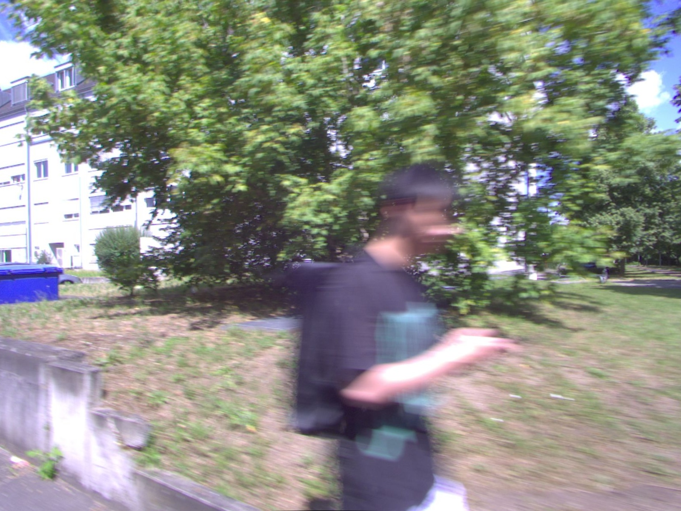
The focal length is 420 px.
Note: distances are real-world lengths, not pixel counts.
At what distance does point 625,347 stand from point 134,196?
7243mm

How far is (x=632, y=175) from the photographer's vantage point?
523cm

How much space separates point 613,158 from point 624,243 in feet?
98.8

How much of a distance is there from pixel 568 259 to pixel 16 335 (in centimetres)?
565

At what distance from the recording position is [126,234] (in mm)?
19828

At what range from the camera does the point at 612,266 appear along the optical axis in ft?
14.4

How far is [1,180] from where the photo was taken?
106 feet

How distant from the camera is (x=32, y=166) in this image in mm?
30363

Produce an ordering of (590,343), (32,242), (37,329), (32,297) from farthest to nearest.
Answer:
(32,242), (32,297), (590,343), (37,329)

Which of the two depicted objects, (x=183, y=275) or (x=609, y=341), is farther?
(x=183, y=275)

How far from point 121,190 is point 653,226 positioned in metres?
36.6

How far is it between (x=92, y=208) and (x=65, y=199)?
3077 millimetres

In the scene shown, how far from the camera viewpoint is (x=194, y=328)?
4302 mm

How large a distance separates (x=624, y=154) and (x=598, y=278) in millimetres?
1696

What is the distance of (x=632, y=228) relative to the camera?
98.6 ft

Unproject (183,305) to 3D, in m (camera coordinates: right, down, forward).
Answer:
(-2.19, 0.68, 5.70)

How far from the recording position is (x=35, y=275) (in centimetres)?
755

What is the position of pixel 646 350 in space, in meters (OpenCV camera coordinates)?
(3.06, 0.92, 4.32)

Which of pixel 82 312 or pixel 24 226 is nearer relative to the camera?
pixel 82 312

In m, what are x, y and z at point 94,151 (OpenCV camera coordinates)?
(-3.17, -1.28, 5.25)

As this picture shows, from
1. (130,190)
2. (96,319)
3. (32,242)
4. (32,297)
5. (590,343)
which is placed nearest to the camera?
(590,343)

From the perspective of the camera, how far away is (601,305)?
6.76 m

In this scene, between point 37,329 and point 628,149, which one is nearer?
point 37,329
